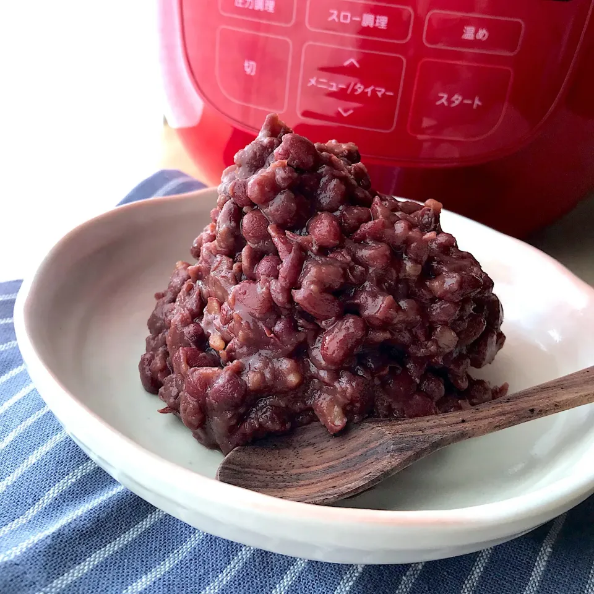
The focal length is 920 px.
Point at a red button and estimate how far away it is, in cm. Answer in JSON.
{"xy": [458, 99], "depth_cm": 30.1}
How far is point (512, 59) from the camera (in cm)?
29.3
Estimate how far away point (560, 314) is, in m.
0.29
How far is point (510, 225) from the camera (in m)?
0.34
